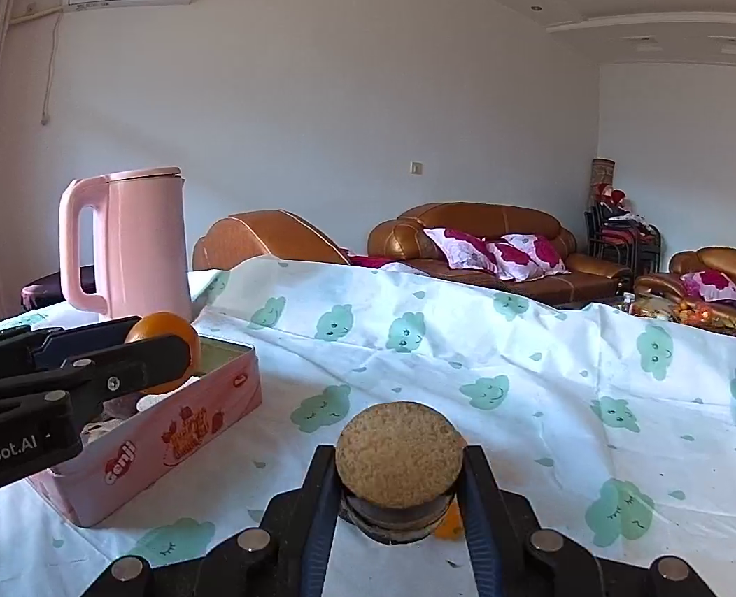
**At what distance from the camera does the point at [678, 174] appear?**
The depth is 3.38 m.

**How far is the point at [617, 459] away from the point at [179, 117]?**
I'd say 2.61 m.

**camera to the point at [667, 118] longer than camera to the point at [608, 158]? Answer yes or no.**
No.

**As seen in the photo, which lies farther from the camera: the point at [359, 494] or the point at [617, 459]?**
The point at [617, 459] is the farther one.

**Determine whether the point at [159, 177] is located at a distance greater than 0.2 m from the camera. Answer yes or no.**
Yes.

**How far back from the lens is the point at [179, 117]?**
Estimated at 2.19 m.

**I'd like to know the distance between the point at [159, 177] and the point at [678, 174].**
That's roughly 4.58 m.

